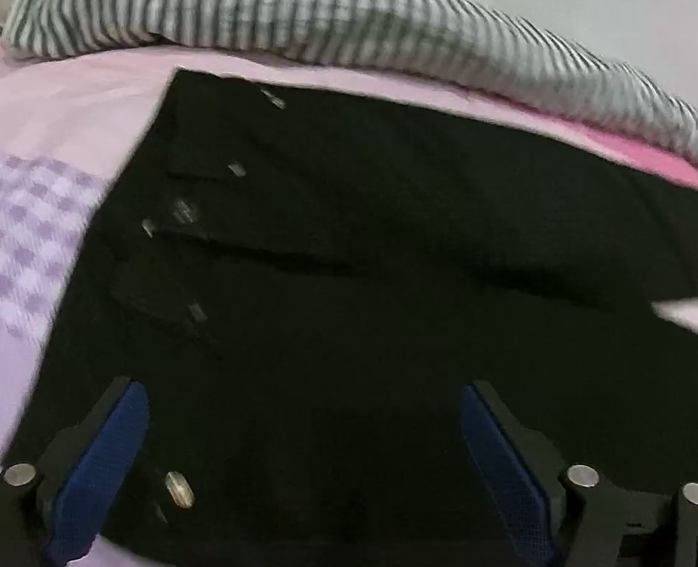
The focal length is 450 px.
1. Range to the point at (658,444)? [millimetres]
244 millimetres.
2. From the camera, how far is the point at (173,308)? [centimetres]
22.5 centimetres.
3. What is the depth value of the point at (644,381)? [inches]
10.7 inches.
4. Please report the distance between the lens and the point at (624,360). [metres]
0.277 metres.
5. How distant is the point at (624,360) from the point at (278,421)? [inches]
9.6 inches.
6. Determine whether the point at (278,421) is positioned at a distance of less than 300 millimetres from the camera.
Yes.
